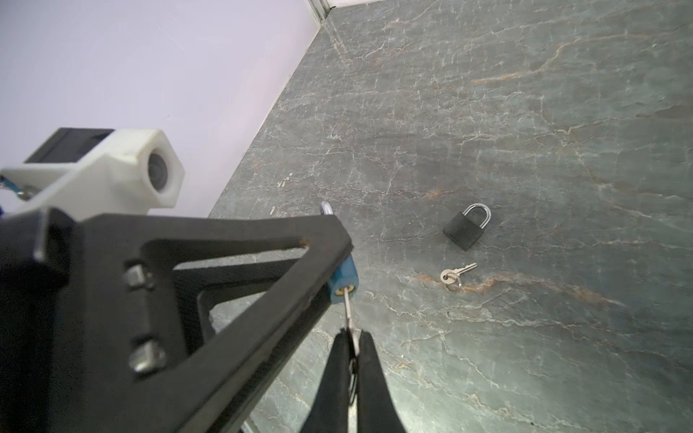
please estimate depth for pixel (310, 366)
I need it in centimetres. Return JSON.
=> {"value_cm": 29.9}
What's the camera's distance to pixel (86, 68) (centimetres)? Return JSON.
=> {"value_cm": 36.2}
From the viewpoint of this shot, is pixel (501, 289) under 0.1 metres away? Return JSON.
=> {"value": false}
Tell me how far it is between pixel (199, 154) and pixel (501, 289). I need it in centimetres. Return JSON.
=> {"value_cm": 55.9}
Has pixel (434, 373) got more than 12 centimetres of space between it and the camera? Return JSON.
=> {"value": true}
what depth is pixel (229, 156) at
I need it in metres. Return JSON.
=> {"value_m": 0.541}
